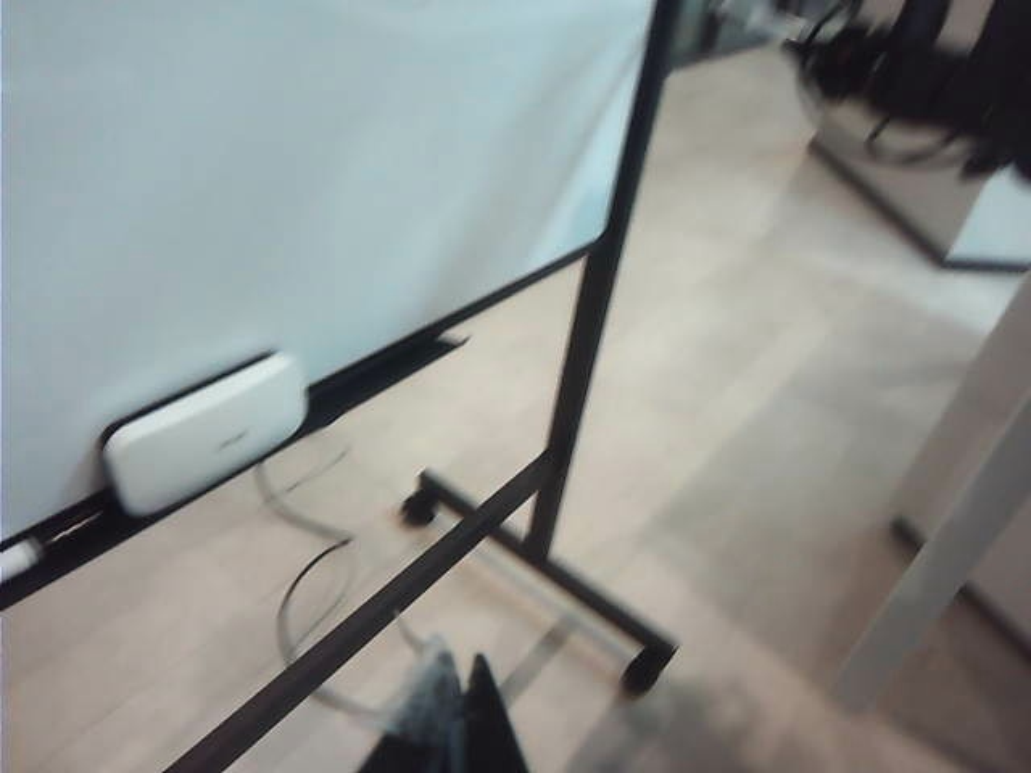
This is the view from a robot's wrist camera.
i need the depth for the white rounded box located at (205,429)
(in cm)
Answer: It's roughly 45 cm from the lens.
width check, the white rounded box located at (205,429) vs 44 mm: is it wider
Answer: yep
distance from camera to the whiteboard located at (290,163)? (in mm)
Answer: 447 mm, roughly.
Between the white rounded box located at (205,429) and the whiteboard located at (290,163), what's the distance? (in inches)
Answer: It comes to 7 in.
